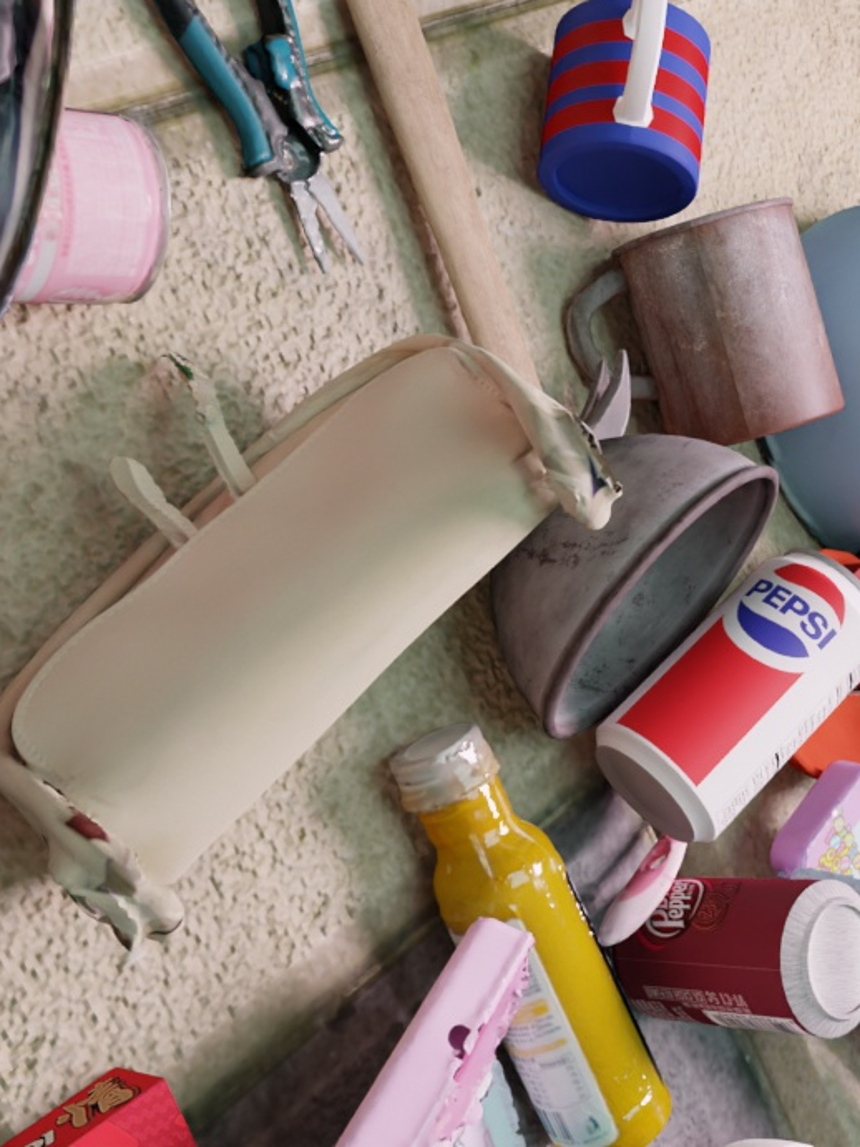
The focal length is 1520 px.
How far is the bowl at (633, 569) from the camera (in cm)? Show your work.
Endpoints: (766, 465), (543, 728)
Real span: about 14.6 cm
Span in pixels = sqrt((766 - 543)^2 + (728 - 465)^2) = 345 px
Depth = focal length * real span / span in pixels = 1520 * 14.6 / 345 = 64.3 cm
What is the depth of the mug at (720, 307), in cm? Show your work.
Endpoints: (572, 364), (816, 293)
Real span: about 12.1 cm
Span in pixels = sqrt((816 - 572)^2 + (364 - 293)^2) = 254 px
Depth = focal length * real span / span in pixels = 1520 * 12.1 / 254 = 72.4 cm
